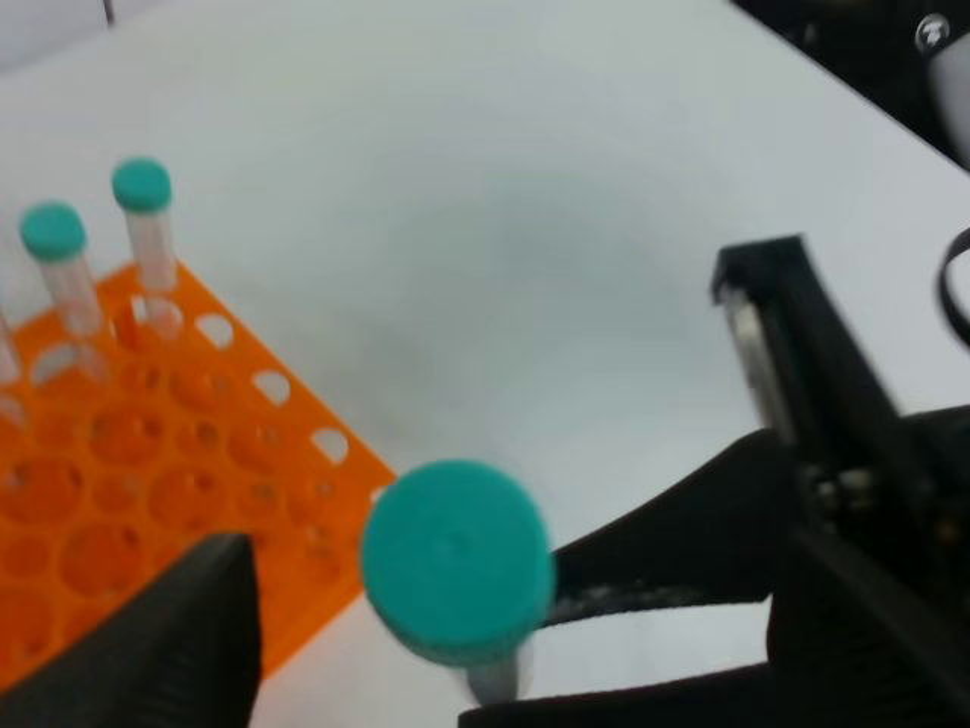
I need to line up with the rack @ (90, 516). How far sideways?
Left by 14.6 cm
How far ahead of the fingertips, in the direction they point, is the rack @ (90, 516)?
Around 18.1 cm
